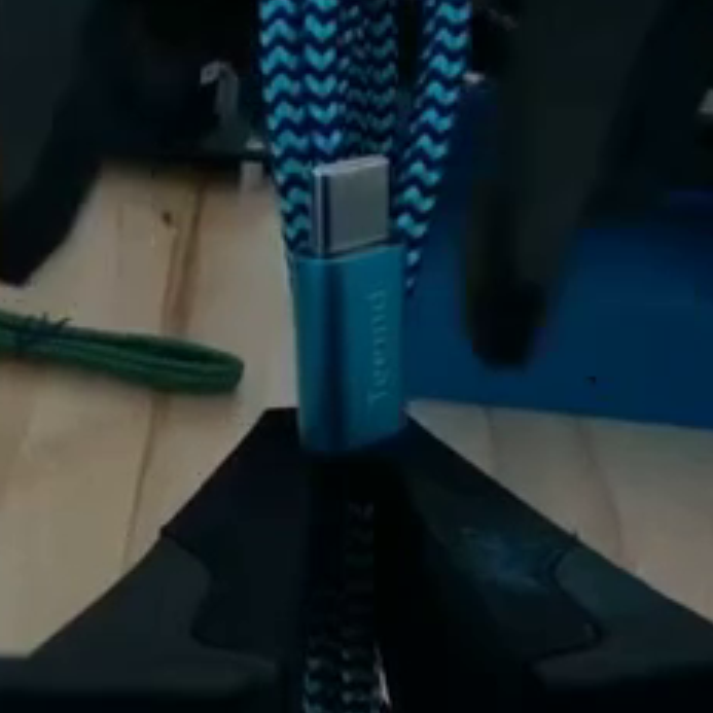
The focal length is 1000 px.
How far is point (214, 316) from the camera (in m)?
0.458
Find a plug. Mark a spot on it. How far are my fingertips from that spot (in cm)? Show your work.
Where the fingertips would meet: at (349, 474), depth: about 11.0 cm
Plug: at (350, 291), depth: about 9.5 cm
Ahead = object depth - fingertip depth = 9.5 - 11.0 = -1.5 cm
Right of the fingertips: about -0.1 cm
Down from the fingertips: about -2.0 cm
Distance = sqrt(ahead^2 + right^2 + down^2) = sqrt((-1.5)^2 + (-0.1)^2 + (-2.0)^2) = 2.5 cm
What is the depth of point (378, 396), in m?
0.098
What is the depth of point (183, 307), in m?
0.462
